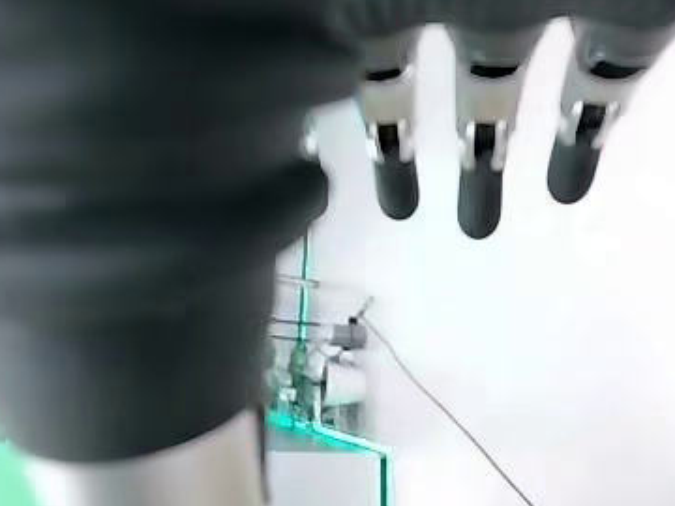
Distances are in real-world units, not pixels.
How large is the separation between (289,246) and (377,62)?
79 millimetres

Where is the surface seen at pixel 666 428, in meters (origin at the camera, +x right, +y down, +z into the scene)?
(0.601, 0.315, 0.994)

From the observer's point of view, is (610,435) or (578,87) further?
(610,435)

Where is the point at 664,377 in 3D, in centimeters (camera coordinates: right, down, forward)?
(60.8, 22.6, 102.7)

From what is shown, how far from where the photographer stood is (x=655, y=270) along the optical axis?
1.114 metres

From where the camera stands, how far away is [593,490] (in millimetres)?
1164

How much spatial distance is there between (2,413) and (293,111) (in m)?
0.052

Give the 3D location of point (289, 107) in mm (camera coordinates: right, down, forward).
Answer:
(-5, -15, 69)

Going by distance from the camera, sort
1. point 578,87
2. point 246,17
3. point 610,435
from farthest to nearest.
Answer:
point 610,435 > point 578,87 > point 246,17

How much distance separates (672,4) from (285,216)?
0.070 metres

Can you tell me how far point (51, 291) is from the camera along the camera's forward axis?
6.6 centimetres

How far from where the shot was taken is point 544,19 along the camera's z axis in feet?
0.322

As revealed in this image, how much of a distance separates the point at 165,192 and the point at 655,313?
3.961 feet

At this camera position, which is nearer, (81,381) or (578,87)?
(81,381)

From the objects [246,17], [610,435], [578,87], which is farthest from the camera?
[610,435]

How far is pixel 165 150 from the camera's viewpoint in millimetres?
62

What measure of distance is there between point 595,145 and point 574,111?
0.055 ft

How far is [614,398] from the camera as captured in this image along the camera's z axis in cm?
115.7

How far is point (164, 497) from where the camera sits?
79 millimetres

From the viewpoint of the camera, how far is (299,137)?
0.240 feet

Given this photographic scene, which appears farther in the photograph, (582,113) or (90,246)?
(582,113)

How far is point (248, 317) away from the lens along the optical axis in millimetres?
76
